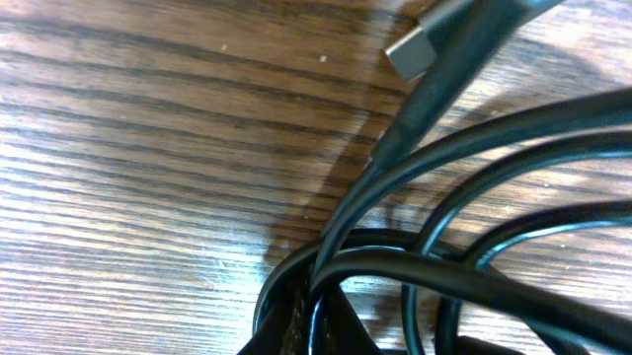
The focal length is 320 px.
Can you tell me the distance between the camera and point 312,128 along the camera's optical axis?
7.0cm

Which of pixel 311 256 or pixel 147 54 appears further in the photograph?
pixel 311 256

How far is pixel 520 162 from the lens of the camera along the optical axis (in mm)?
68

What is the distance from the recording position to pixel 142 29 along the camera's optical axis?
6.0cm

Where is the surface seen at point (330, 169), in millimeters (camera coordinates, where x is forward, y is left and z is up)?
(75, -3, 2)

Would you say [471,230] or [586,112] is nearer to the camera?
[586,112]

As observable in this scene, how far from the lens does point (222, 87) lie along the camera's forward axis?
0.215 ft

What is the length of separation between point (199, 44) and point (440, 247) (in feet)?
0.237

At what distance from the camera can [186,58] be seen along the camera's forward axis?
63 millimetres

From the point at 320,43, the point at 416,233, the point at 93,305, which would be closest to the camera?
the point at 320,43

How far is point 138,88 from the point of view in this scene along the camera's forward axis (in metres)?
0.066

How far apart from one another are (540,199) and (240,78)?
0.077 meters

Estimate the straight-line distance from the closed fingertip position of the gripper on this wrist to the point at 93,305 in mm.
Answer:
72

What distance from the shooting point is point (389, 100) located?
2.62 inches

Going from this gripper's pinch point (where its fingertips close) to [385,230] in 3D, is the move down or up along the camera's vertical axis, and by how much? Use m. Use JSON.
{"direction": "up", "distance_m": 0.021}

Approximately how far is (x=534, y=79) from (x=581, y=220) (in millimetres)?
41

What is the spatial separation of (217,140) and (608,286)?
11.9 centimetres

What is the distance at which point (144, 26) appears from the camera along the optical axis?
6.0cm

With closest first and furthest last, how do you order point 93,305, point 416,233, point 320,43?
point 320,43
point 416,233
point 93,305

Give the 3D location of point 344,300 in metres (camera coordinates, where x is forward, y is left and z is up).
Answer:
(0.075, -0.006, -0.029)

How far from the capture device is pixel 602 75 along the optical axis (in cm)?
6.3

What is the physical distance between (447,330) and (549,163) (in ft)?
0.180

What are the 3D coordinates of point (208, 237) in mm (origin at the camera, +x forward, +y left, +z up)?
(87, 29, -16)

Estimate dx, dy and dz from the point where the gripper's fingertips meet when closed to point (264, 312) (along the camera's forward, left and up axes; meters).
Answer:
(0.002, 0.015, -0.007)

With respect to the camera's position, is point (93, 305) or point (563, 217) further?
point (93, 305)

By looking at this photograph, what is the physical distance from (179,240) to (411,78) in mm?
71

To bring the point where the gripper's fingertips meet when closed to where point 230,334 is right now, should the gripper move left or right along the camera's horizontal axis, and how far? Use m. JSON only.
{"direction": "left", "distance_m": 0.029}
